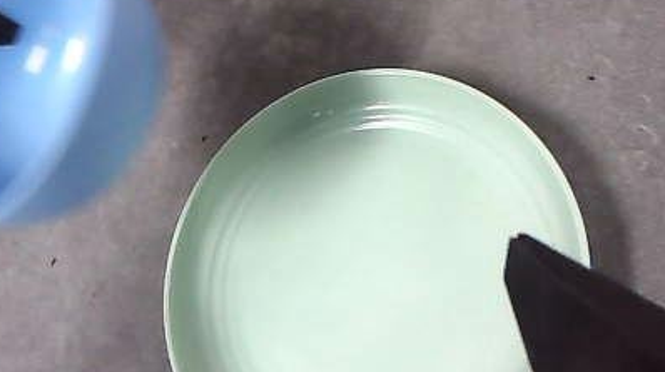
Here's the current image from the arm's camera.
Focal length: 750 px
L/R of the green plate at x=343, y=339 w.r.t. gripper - Right.
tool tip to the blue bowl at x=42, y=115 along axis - 276 millimeters.
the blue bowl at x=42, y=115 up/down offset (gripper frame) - 97 millimeters down.
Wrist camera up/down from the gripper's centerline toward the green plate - Down.
